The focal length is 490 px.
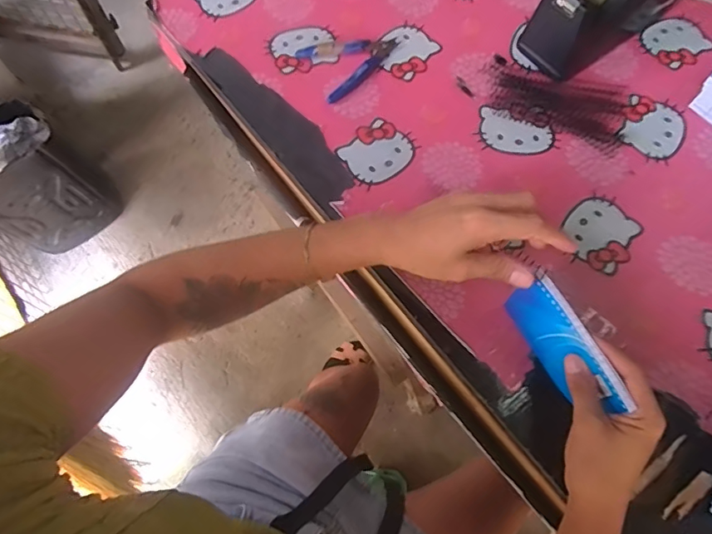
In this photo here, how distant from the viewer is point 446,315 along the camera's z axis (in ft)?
1.577

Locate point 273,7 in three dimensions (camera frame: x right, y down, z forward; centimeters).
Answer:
(-10.8, -33.7, 66.2)

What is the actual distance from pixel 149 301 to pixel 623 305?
0.446m

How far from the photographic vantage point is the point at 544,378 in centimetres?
45.0

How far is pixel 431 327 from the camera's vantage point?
0.477 m

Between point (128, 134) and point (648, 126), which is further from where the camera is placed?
point (128, 134)

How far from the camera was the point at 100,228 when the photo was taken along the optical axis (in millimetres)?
1521

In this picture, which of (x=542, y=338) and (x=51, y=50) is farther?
(x=51, y=50)

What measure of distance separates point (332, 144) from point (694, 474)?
18.75 inches

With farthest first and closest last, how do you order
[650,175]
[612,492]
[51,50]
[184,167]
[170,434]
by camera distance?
[51,50] > [184,167] > [170,434] > [650,175] > [612,492]

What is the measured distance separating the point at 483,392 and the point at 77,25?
194.8 cm

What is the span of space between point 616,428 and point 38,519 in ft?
1.229

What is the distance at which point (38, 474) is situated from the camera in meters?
0.225

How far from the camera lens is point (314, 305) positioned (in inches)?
57.14

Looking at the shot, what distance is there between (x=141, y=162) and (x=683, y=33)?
1538 mm

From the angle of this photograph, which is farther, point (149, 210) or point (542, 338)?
point (149, 210)

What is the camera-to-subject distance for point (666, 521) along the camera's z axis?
1.321 ft

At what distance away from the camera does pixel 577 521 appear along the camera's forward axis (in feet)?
1.196

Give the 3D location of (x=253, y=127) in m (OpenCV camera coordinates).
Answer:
(-0.119, -0.160, 0.579)

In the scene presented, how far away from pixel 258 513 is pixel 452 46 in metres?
0.585

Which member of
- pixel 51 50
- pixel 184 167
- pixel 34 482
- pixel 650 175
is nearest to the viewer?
pixel 34 482

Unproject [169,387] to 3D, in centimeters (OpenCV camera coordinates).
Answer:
(-52.7, 34.2, 135.3)

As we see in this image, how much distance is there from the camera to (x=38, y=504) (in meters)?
0.217
